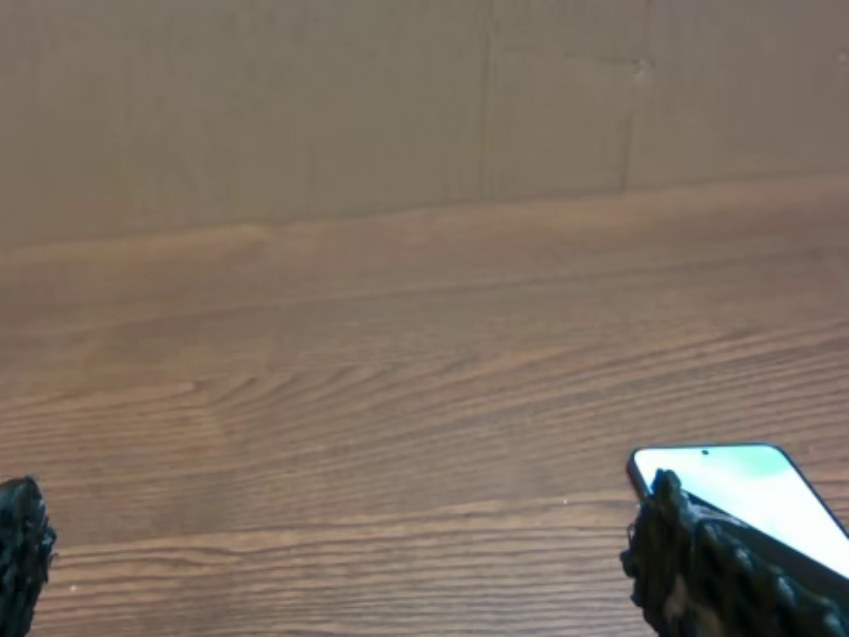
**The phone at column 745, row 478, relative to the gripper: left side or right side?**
right

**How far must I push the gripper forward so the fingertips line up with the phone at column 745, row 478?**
15.2 cm

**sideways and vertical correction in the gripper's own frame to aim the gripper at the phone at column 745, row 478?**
right 18.6 cm, down 13.2 cm

